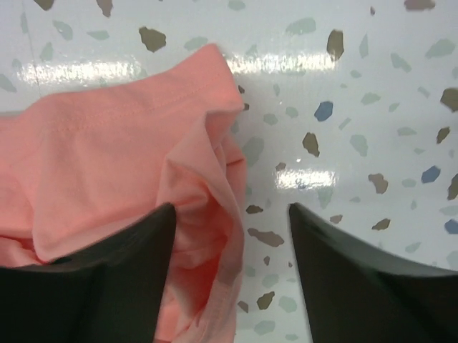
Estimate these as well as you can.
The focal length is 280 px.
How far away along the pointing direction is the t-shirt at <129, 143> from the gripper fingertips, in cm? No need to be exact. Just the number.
5
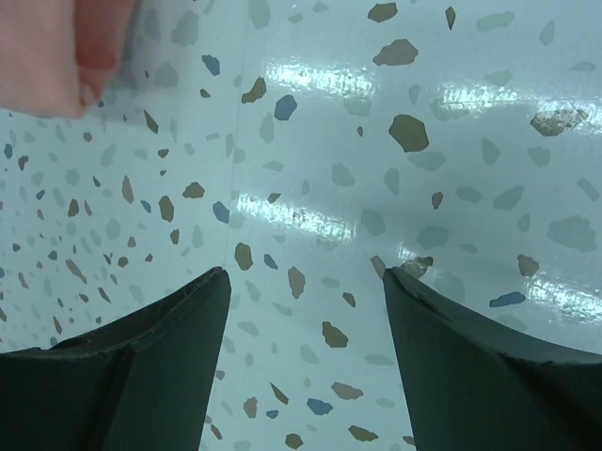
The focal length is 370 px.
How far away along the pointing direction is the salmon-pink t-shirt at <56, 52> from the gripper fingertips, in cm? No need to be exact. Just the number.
11
